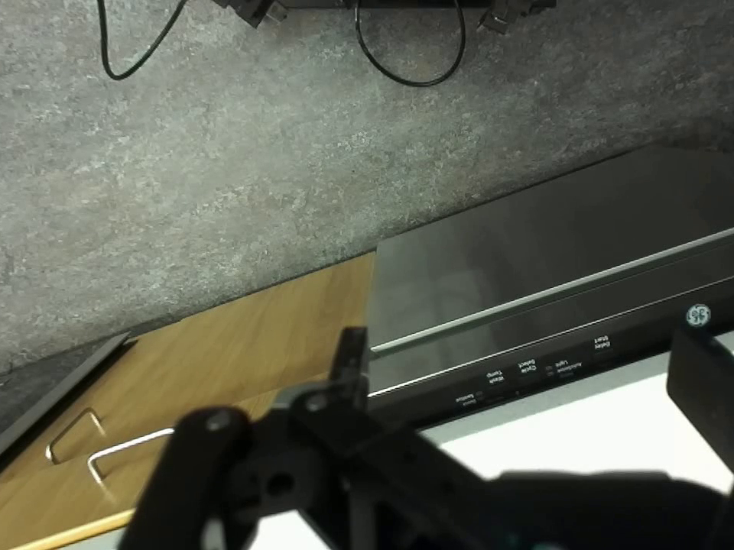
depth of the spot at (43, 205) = 129.4 cm
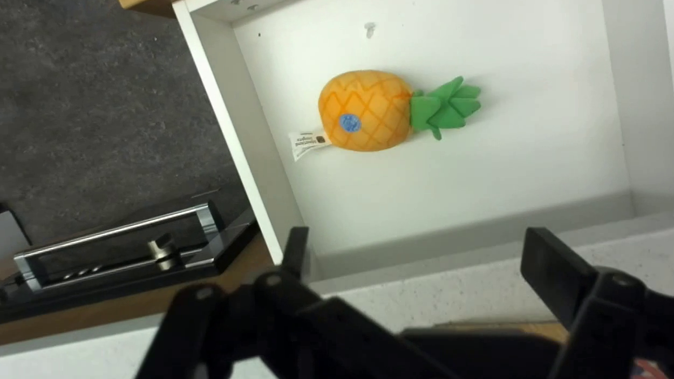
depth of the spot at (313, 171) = 48.0 cm
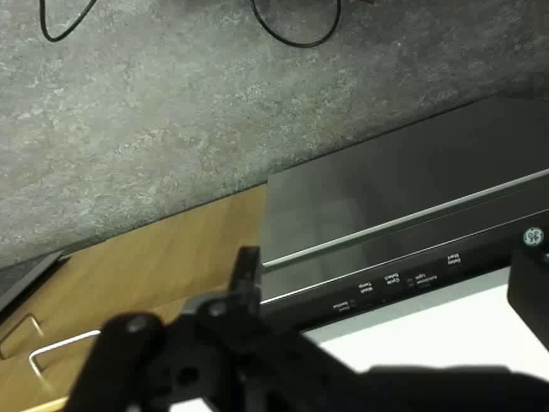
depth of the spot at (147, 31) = 117.5 cm
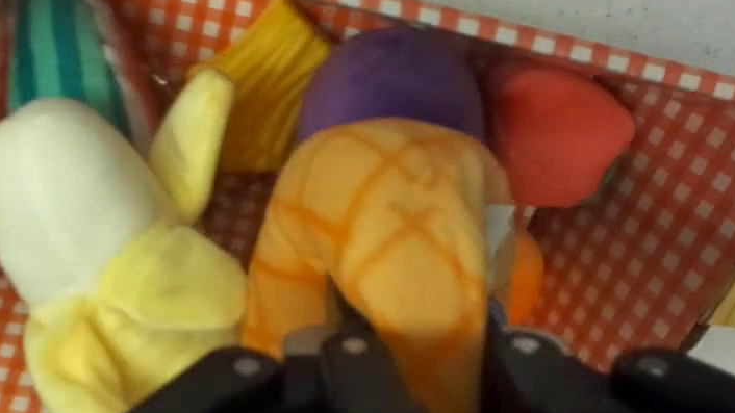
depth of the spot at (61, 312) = 18.4 cm
